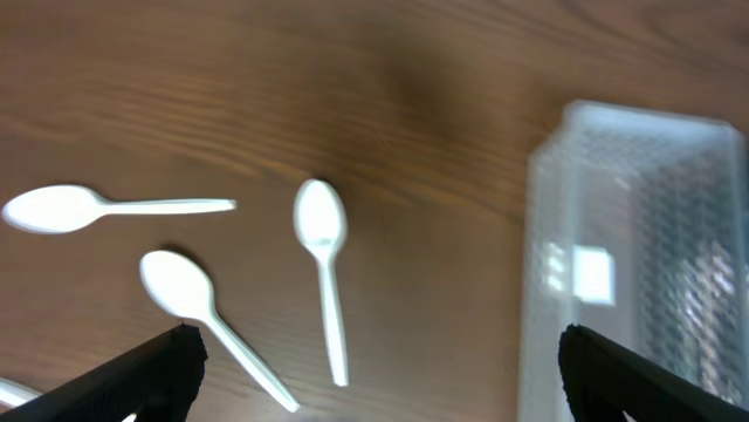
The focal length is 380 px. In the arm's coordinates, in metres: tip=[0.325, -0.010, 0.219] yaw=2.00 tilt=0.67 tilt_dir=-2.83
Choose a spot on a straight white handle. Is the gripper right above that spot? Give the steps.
Straight white handle: pixel (196, 205)
Going straight down, the gripper lands at: (351, 308)
Offset right in the picture ≈ -0.135 m
Offset up in the picture ≈ 0.085 m
Picture right, in the arm's axes = (cos(yaw), sin(yaw)) = (cos(2.00), sin(2.00)) = (-0.416, 0.909)
Picture up, in the arm's axes = (-sin(yaw), cos(yaw)) = (-0.909, -0.416)
Move = offset right × picture right + offset up × picture up = -0.135 × (-0.416, 0.909) + 0.085 × (-0.909, -0.416) = (-0.021, -0.158) m
Target = tip + move = (0.325, -0.010) + (-0.021, -0.158) = (0.304, -0.168) m
Distance to move = √((-0.021)² + (-0.158)²) = 0.159 m
Lined up (within 0.02 m)? 0.159 ≥ 0.02, so no
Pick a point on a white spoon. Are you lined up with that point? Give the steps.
White spoon: pixel (318, 205)
Going straight down, the gripper lands at: (351, 308)
Offset right in the picture ≈ -0.029 m
Offset up in the picture ≈ 0.086 m
Picture right, in the arm's axes = (cos(yaw), sin(yaw)) = (cos(2.00), sin(2.00)) = (-0.416, 0.909)
Picture up, in the arm's axes = (-sin(yaw), cos(yaw)) = (-0.909, -0.416)
Move = offset right × picture right + offset up × picture up = -0.029 × (-0.416, 0.909) + 0.086 × (-0.909, -0.416) = (-0.066, -0.062) m
Target = tip + move = (0.325, -0.010) + (-0.066, -0.062) = (0.259, -0.072) m
Distance to move = √((-0.066)² + (-0.062)²) = 0.091 m
Lined up (within 0.02 m)? 0.091 ≥ 0.02, so no
